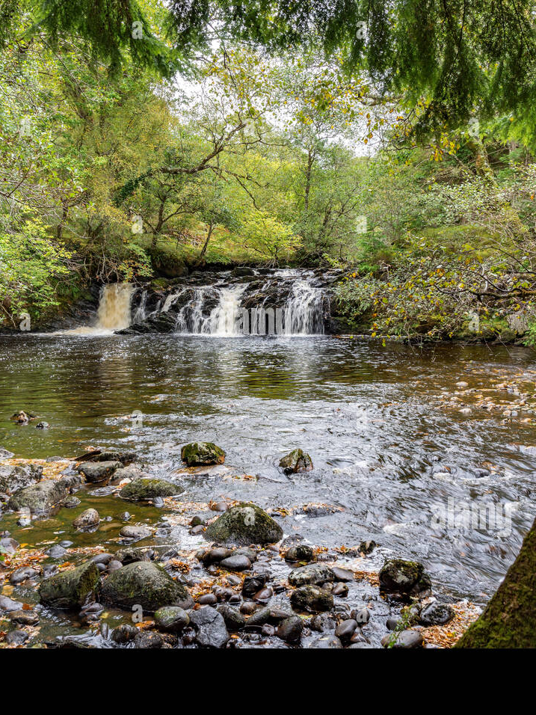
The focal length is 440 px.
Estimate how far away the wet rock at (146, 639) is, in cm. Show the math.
Edge pixels: (133, 641), (163, 641)
Real size ≈ 22.5 cm
Size in the image = 163 - 133 = 30 px
Depth = focal length · real size / size in the image = 440 · 22.5 / 30 = 330.0 cm
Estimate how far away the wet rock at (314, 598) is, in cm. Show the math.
Edge pixels: (290, 599), (333, 599)
Real size ≈ 38.2 cm
Size in the image = 333 - 290 = 43 px
Depth = focal length · real size / size in the image = 440 · 38.2 / 43 = 390.9 cm
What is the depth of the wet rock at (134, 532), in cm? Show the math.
Edge pixels: (119, 531), (152, 532)
Real size ≈ 39.1 cm
Size in the image = √((152 - 119)² + (532 - 531)²) = 33 px
Depth = focal length · real size / size in the image = 440 · 39.1 / 33 = 521.3 cm
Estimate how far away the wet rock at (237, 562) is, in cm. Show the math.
Edge pixels: (218, 562), (251, 562)
Real size ≈ 33.2 cm
Size in the image = 251 - 218 = 33 px
Depth = focal length · real size / size in the image = 440 · 33.2 / 33 = 442.7 cm
